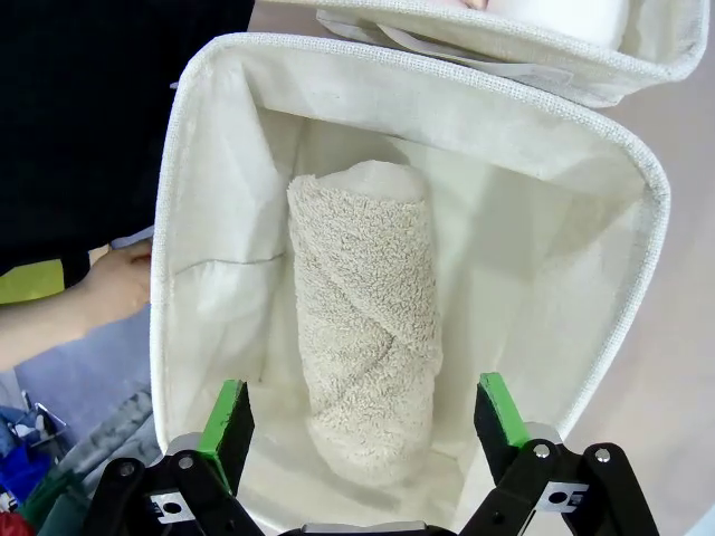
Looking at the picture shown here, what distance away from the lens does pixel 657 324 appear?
243 millimetres

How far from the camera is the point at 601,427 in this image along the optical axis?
0.279 metres

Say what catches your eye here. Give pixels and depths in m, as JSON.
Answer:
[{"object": "beige towel", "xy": [364, 336], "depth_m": 0.233}]

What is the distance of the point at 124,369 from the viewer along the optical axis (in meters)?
1.605

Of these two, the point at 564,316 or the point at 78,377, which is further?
the point at 78,377

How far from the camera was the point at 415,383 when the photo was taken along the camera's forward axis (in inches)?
9.54

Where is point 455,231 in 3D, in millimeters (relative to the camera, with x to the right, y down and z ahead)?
(68, -29, 271)

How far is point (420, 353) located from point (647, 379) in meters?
0.197

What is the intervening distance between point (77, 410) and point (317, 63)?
2.486 meters

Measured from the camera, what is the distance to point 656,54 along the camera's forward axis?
133 millimetres

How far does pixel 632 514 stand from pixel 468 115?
0.151m

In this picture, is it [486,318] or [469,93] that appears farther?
[486,318]

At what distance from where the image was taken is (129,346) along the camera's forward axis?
155.2 cm

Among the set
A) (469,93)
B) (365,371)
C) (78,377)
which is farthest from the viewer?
(78,377)

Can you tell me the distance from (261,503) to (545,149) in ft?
0.898

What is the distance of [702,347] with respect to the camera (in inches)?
9.19

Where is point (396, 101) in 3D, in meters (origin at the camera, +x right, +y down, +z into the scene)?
(0.017, -0.076, 0.165)

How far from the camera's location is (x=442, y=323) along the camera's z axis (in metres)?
0.294
